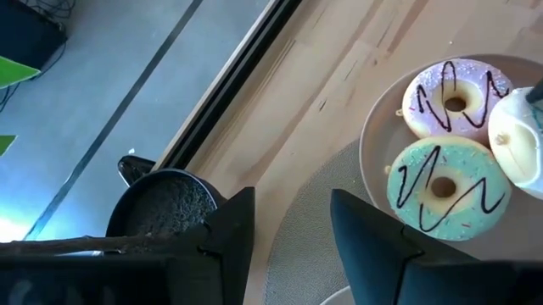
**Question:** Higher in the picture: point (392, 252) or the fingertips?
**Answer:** In the picture, the fingertips appear higher than point (392, 252).

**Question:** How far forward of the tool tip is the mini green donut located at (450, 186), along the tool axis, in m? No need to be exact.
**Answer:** I'd say 0.09 m.

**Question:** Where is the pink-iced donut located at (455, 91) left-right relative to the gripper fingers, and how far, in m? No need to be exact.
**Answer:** Roughly 0.15 m to the right.

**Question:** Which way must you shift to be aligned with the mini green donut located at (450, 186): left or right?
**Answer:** I'm going with right.

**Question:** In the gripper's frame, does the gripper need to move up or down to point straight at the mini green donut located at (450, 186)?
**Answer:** Move the gripper down.

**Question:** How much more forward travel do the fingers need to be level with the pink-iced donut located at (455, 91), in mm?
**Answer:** Estimated 142 mm.

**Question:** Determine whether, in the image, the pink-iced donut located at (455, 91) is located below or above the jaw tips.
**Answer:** In the image, the pink-iced donut located at (455, 91) is above the jaw tips.

